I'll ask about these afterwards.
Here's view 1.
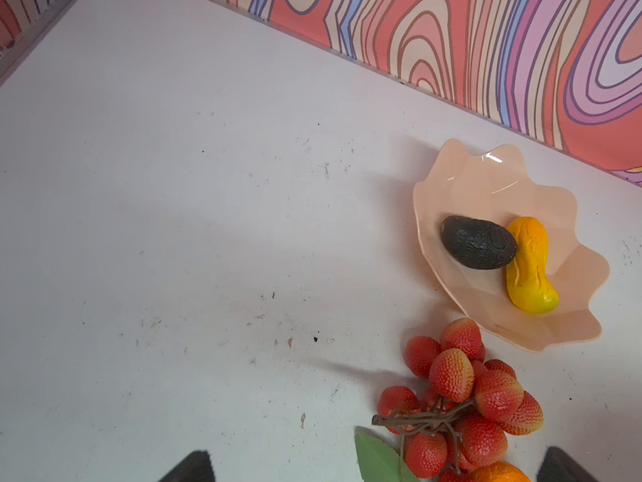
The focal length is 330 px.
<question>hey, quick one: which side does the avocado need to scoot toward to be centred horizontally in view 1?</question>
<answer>Left.</answer>
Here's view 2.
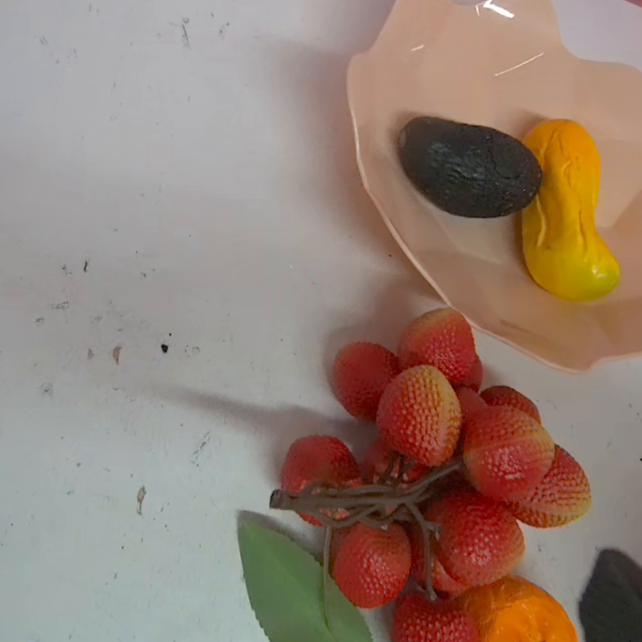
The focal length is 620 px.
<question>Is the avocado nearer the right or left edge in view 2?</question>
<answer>Right.</answer>
